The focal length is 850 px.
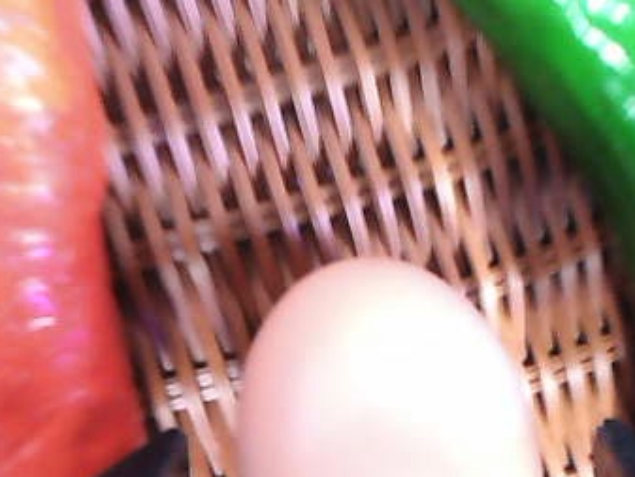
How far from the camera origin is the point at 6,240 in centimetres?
11.1

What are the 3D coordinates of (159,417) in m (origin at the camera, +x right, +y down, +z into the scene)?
(-0.026, 0.030, 0.147)

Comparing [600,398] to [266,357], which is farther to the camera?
[600,398]

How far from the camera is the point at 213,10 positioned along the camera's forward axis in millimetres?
138

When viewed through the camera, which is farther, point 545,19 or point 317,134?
point 317,134

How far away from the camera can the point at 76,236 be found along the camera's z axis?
11.7 centimetres

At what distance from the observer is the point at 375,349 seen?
118 millimetres

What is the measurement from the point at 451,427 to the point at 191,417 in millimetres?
52

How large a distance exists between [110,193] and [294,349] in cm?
4.2

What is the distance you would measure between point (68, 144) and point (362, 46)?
0.170 ft

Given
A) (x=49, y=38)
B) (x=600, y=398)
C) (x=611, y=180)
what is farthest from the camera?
(x=600, y=398)

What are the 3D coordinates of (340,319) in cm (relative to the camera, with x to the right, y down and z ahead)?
(0.3, 1.2, 12.2)

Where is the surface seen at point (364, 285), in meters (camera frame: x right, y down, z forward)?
(0.007, 0.007, 0.126)

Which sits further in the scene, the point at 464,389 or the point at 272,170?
the point at 272,170

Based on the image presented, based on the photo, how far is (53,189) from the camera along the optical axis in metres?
0.111

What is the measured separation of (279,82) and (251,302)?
1.46 inches

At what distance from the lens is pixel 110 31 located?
5.41 inches

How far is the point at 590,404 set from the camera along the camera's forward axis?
0.520ft

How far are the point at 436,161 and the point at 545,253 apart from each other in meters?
0.027

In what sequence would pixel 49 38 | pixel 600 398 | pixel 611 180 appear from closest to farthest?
pixel 49 38 < pixel 611 180 < pixel 600 398

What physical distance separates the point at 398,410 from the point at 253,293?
1.57 inches

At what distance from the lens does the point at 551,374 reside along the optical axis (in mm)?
155

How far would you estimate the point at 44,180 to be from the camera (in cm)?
10.9
